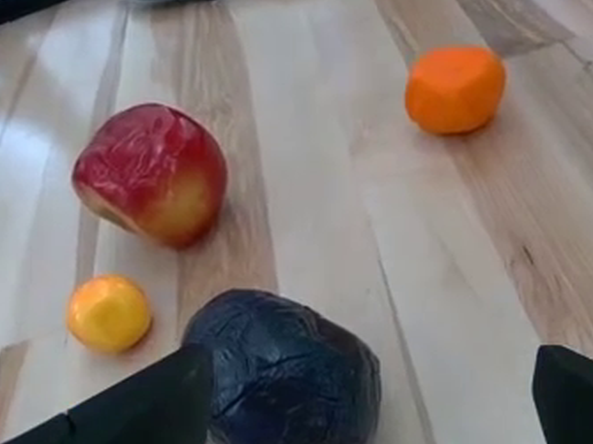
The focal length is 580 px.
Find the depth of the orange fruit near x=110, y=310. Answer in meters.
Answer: Approx. 0.224 meters.
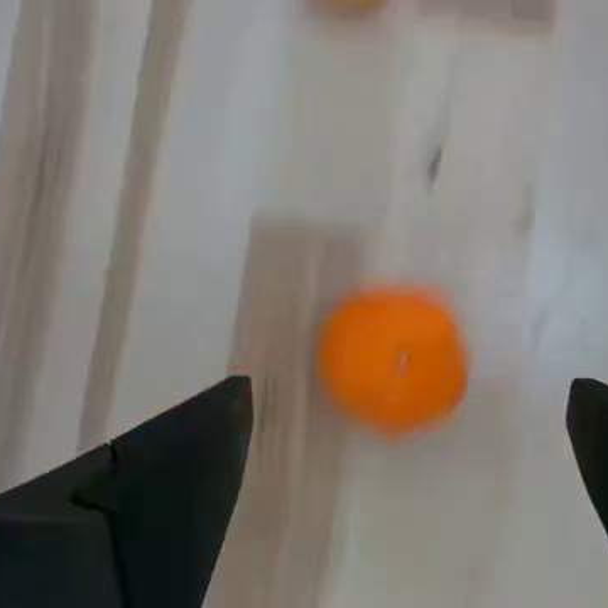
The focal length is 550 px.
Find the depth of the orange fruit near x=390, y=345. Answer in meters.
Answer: Approx. 0.143 meters.
